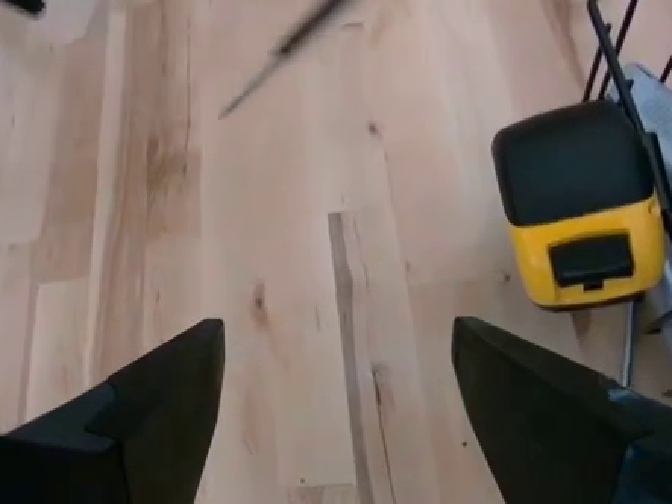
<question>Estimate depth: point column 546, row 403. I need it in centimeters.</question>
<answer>About 7.6 cm.</answer>
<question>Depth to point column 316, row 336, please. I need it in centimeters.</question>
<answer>About 30.4 cm.</answer>
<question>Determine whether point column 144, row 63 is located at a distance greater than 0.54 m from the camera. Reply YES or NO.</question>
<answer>NO.</answer>
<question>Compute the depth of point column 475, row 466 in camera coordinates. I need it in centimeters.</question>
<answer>About 26.9 cm.</answer>
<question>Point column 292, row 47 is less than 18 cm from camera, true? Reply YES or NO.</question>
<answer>NO.</answer>
